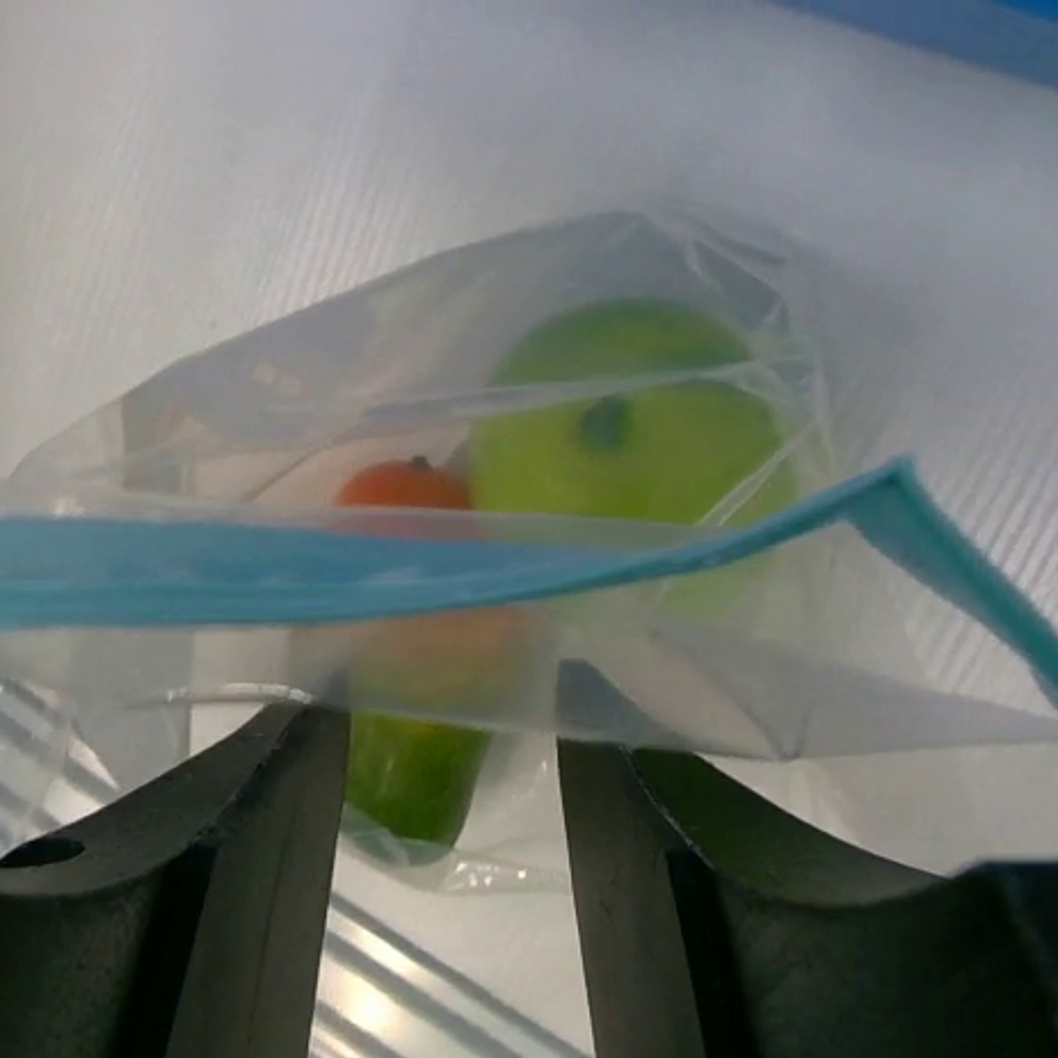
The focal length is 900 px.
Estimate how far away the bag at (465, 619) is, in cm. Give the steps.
Real size ≈ 20.5 cm
Endpoints: (449, 255), (478, 890)
Size in pixels = √((478 − 449)² + (890 − 255)²) = 636 px
Depth = focal length × real size ÷ size in pixels = 900 × 20.5 ÷ 636 = 29.0 cm
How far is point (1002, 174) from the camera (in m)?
0.217
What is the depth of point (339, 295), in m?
0.279
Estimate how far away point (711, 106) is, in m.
0.235
